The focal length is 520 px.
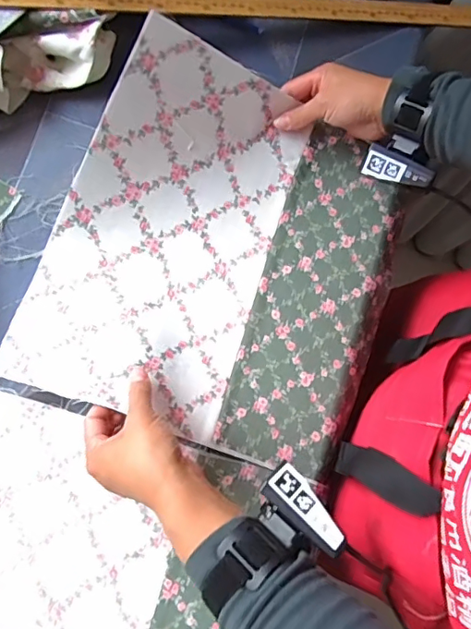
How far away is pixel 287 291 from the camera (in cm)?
54.5

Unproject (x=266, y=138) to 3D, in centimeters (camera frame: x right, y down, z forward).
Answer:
(3.3, -18.8, 54.9)

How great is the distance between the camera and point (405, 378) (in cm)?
49.2

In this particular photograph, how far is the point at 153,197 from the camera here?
1.717 feet

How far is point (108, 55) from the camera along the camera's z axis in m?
0.540

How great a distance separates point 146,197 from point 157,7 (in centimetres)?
20.1

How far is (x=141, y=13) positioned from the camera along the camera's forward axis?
522mm

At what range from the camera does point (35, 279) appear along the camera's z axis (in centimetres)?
49.8

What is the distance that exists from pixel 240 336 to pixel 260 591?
0.813ft

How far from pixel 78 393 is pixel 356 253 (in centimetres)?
31.6

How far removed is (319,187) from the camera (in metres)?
0.570

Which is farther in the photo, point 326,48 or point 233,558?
point 326,48

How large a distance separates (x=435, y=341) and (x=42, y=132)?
1.469ft

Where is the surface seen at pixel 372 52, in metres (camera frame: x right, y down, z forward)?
(0.165, -0.316, 0.618)

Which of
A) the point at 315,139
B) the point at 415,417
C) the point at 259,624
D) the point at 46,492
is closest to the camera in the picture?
the point at 259,624

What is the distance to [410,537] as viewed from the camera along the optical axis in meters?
0.402

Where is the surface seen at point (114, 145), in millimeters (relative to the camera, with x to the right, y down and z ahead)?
(-115, -161, 489)

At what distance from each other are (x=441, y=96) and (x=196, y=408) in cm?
35.5

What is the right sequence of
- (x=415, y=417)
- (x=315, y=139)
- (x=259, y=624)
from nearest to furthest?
(x=259, y=624) → (x=415, y=417) → (x=315, y=139)

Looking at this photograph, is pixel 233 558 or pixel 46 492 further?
pixel 46 492

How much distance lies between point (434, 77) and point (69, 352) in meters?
0.411

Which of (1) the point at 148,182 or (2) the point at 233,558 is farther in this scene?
(1) the point at 148,182

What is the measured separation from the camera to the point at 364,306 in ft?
1.826
